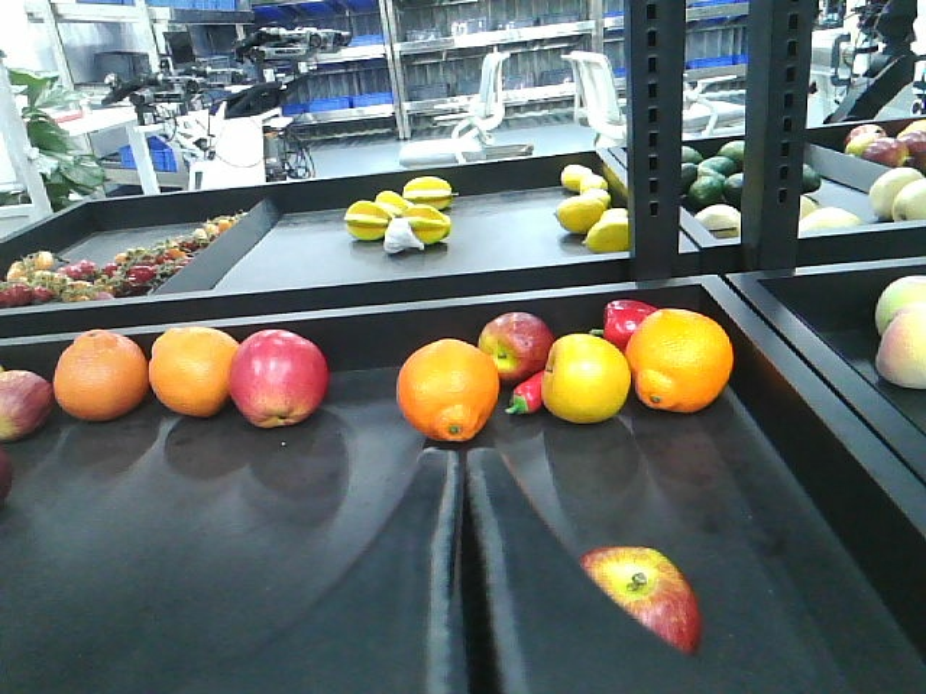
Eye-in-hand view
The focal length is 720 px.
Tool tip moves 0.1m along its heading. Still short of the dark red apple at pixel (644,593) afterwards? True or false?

True

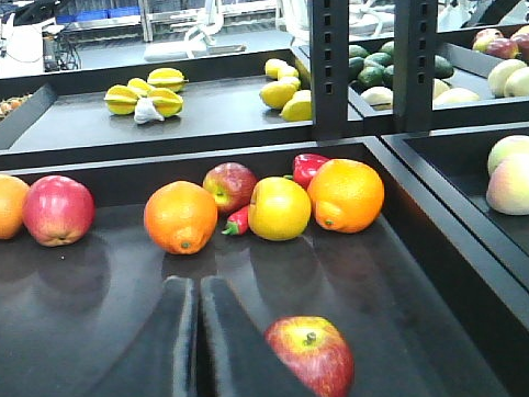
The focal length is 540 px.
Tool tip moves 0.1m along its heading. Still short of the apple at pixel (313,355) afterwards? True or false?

True

